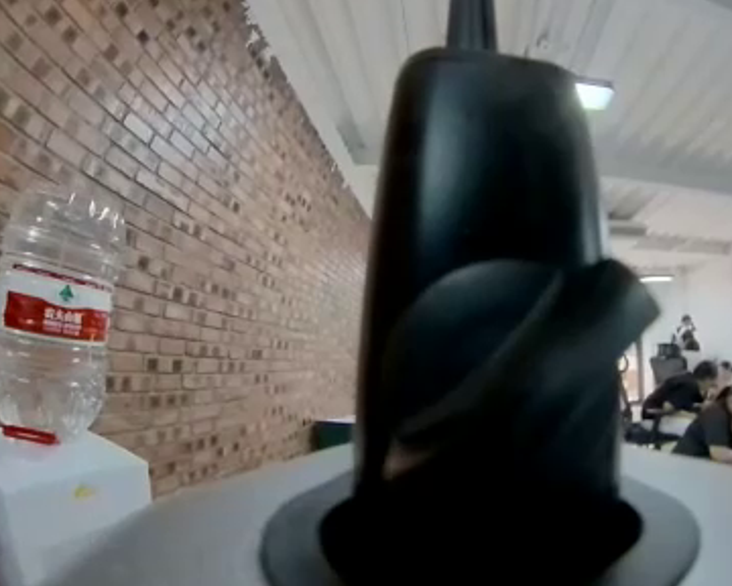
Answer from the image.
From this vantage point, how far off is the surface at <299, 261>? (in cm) 169.1 cm.
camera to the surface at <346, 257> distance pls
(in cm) 234.1 cm.
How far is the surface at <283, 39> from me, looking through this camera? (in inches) 47.6 in.
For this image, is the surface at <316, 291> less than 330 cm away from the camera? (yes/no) Yes.
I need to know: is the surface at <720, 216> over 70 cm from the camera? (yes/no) Yes.
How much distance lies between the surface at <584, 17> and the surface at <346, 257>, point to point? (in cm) 211.9 cm.
